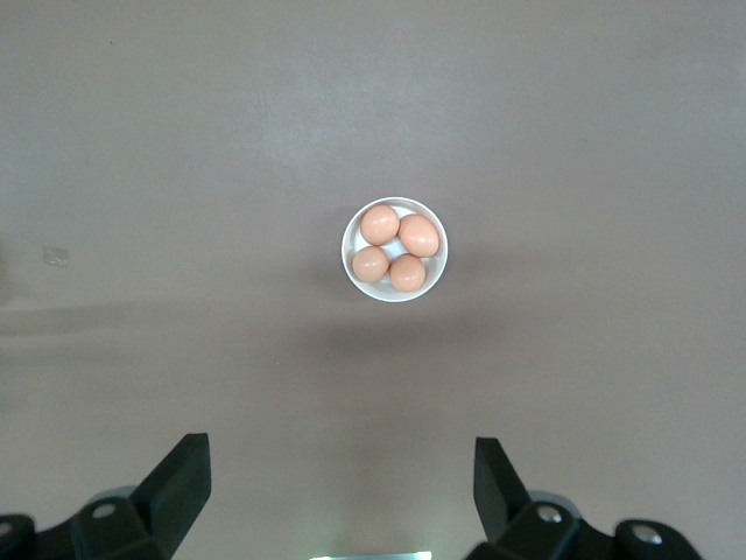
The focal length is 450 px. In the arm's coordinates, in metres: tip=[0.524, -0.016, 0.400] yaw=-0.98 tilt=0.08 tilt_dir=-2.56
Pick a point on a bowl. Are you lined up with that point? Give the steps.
Bowl: at (379, 291)
Going straight down, the gripper lands at: (363, 273)
Offset right in the image ≈ 0.018 m
Offset up in the image ≈ -0.023 m
Image right, in the arm's axes = (cos(yaw), sin(yaw)) = (cos(-0.98), sin(-0.98)) = (0.557, -0.830)
Image up, in the arm's axes = (-sin(yaw), cos(yaw)) = (0.830, 0.557)
Move = offset right × image right + offset up × image up = 0.018 × (0.557, -0.830) + (-0.023) × (0.830, 0.557) = (-0.009, -0.028) m
Target = tip + move = (0.524, -0.016) + (-0.009, -0.028) = (0.515, -0.044) m
Length of the move = √((-0.009)² + (-0.028)²) = 0.029 m
Lined up (within 0.02 m)? 0.029 ≥ 0.02, so no
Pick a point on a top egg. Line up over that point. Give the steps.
Top egg: at (417, 233)
Going straight down, the gripper lands at: (363, 273)
Offset right in the image ≈ 0.061 m
Offset up in the image ≈ 0.043 m
Image right, in the arm's axes = (cos(yaw), sin(yaw)) = (cos(-0.98), sin(-0.98)) = (0.557, -0.830)
Image up, in the arm's axes = (-sin(yaw), cos(yaw)) = (0.830, 0.557)
Move = offset right × image right + offset up × image up = 0.061 × (0.557, -0.830) + 0.043 × (0.830, 0.557) = (0.070, -0.027) m
Target = tip + move = (0.524, -0.016) + (0.070, -0.027) = (0.594, -0.043) m
Length of the move = √(0.070² + (-0.027)²) = 0.075 m
Lined up before moving (within 0.02 m)? 0.075 ≥ 0.02, so no
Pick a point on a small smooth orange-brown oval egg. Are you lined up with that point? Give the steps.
Small smooth orange-brown oval egg: at (379, 226)
Going straight down, the gripper lands at: (363, 273)
Offset right in the image ≈ 0.019 m
Offset up in the image ≈ 0.052 m
Image right, in the arm's axes = (cos(yaw), sin(yaw)) = (cos(-0.98), sin(-0.98)) = (0.557, -0.830)
Image up, in the arm's axes = (-sin(yaw), cos(yaw)) = (0.830, 0.557)
Move = offset right × image right + offset up × image up = 0.019 × (0.557, -0.830) + 0.052 × (0.830, 0.557) = (0.054, 0.013) m
Target = tip + move = (0.524, -0.016) + (0.054, 0.013) = (0.578, -0.003) m
Length of the move = √(0.054² + 0.013²) = 0.056 m
Lined up (within 0.02 m)? 0.056 ≥ 0.02, so no
